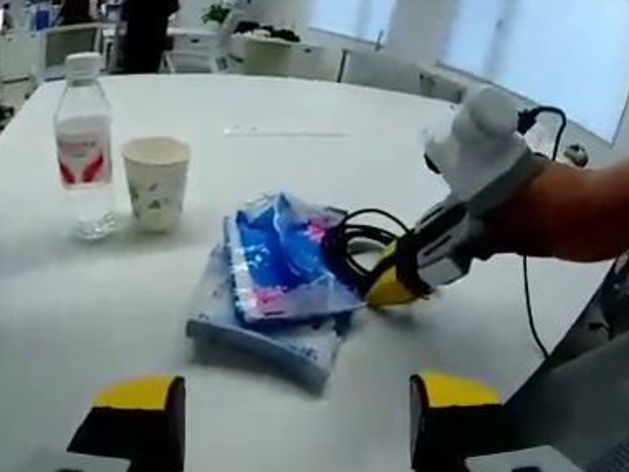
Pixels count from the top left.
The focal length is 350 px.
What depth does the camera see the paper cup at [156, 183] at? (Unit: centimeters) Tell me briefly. Maybe 28.8 cm.
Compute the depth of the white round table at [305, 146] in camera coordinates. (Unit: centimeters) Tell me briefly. 60.8 cm from the camera.
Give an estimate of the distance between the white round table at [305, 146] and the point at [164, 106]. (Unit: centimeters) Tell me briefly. approx 33.7 cm
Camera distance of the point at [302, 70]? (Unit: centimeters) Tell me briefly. 334.4 cm from the camera.
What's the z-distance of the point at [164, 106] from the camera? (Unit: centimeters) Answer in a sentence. I'd estimate 67.3 cm.
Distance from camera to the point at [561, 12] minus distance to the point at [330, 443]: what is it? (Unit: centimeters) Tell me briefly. About 147.9 cm further away.
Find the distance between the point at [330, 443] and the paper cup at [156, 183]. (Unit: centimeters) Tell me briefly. Best guess: 25.3 cm.
